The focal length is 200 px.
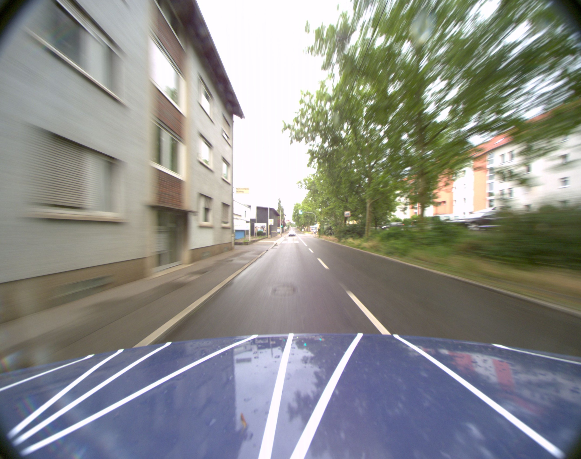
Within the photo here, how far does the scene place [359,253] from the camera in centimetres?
1317

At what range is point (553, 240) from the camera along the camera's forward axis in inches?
173

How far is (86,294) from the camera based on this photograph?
4470 millimetres

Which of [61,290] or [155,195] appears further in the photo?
[155,195]

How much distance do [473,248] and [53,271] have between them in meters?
10.4

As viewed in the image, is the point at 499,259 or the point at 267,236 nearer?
the point at 499,259

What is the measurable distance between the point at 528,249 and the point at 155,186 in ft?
35.2

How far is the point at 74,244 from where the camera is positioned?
4199 mm

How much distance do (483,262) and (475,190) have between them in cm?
3738

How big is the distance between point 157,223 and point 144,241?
1.17 meters

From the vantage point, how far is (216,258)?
1167 centimetres

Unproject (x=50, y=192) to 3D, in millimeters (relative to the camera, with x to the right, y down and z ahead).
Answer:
(-4531, -735, 3836)

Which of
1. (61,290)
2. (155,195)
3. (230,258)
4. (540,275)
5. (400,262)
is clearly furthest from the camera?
(230,258)

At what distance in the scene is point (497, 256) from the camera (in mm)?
5504

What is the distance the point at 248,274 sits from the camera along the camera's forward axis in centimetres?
778

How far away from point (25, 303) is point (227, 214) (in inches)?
430

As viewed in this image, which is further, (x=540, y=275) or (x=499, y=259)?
(x=499, y=259)

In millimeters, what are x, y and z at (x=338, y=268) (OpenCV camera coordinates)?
(1908, 1508, 8387)

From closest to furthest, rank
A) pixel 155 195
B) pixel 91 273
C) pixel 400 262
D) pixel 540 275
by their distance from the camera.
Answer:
pixel 91 273 → pixel 540 275 → pixel 155 195 → pixel 400 262

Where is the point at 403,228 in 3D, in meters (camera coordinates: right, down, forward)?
(5.26, -0.15, 9.62)

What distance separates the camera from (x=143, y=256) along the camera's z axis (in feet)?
20.0

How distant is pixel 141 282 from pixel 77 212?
8.48 feet

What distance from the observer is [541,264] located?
4.85 m
